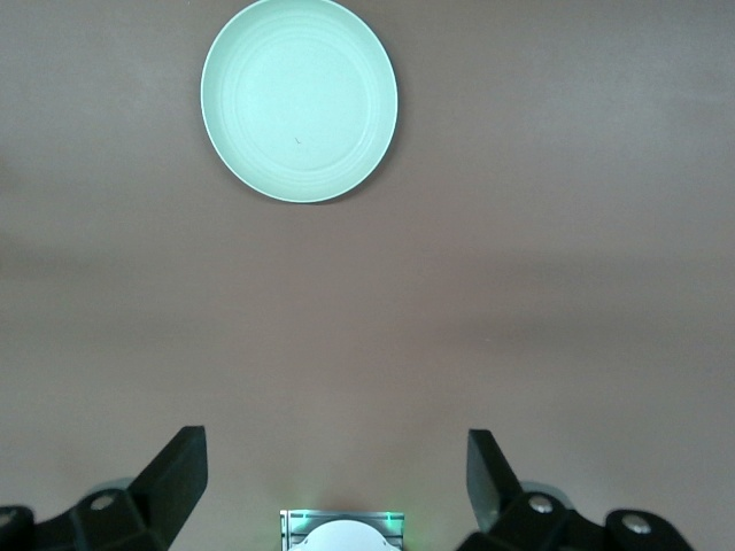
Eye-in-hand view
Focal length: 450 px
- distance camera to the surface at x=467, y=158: 55.0 cm
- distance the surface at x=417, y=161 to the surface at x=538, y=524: 49.5 cm
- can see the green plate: yes
